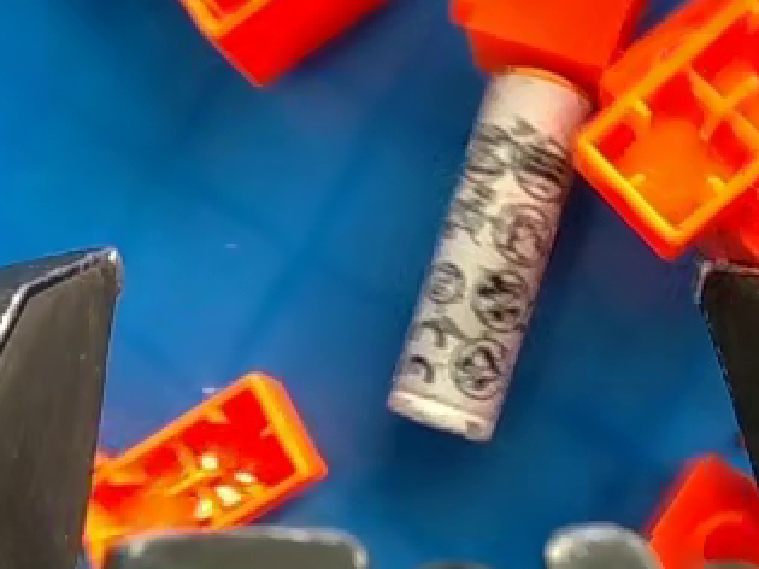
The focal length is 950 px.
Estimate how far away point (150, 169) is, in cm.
14.9
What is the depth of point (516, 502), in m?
0.126
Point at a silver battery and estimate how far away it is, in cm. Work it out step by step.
Position in the image: (509, 198)
Opposite edges: (436, 428), (546, 76)
Span in pixels = √((546 − 436)² + (428 − 76)²) = 369 px
Actual span ≈ 4.8 cm
Depth = focal length × actual span / span in pixels = 950 × 4.8 / 369 = 12.4 cm
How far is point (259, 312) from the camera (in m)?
0.140
